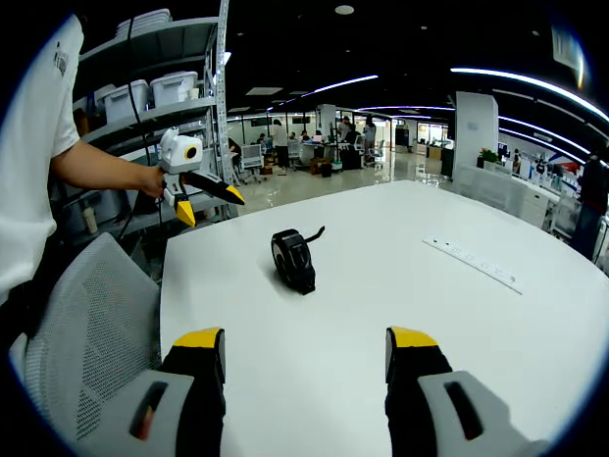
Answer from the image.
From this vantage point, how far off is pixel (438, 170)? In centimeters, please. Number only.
436.7
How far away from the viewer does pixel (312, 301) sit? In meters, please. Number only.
0.312
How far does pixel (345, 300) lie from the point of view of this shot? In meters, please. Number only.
0.307
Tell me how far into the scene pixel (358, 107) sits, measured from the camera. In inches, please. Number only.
202.2
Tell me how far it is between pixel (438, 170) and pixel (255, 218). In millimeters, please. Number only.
5382
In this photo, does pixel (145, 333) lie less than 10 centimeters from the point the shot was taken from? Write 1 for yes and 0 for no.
0
